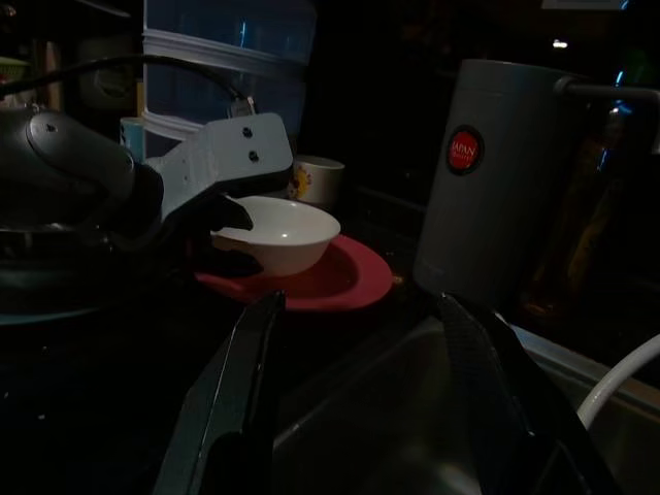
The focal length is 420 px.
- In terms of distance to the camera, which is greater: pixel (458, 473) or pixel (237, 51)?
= pixel (237, 51)
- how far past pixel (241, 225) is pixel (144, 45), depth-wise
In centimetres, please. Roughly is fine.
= 20
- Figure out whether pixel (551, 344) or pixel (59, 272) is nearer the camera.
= pixel (59, 272)
